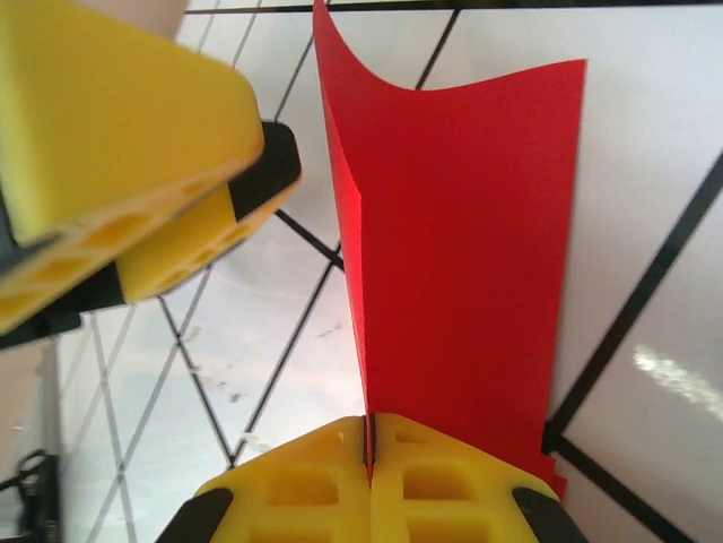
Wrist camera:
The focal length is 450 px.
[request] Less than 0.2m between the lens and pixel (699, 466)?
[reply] yep
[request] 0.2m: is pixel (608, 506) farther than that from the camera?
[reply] nope
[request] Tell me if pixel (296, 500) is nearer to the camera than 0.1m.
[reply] yep
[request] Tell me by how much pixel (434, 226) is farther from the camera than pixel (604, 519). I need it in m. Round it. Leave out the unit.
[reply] 0.04
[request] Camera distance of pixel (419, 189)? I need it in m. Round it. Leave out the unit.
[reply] 0.14
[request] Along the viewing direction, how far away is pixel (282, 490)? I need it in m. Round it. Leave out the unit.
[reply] 0.07
